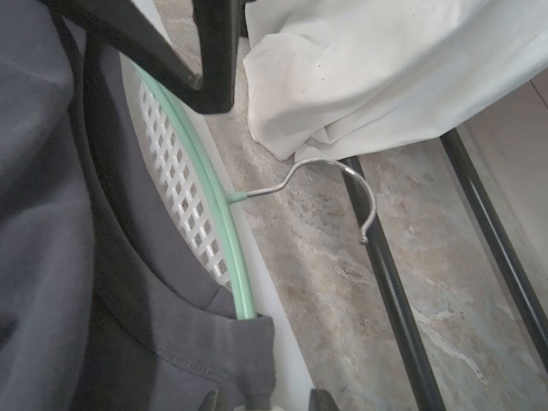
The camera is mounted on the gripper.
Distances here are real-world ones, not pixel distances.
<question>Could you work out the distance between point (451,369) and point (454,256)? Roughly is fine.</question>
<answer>115 millimeters</answer>
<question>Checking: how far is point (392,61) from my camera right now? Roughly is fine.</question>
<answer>247 millimeters</answer>
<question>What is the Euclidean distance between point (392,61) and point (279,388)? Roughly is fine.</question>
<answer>233 millimeters</answer>
